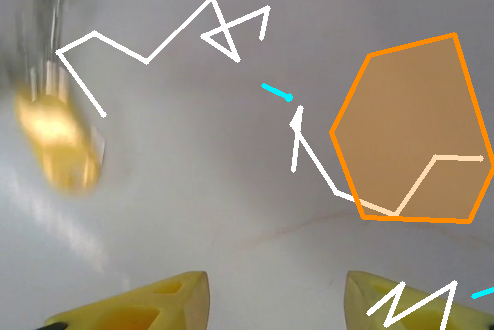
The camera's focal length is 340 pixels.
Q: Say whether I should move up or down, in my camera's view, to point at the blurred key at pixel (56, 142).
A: up
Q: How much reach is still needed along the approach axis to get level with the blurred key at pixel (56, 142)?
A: approx. 64 millimeters
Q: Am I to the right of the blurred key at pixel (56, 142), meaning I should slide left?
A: yes
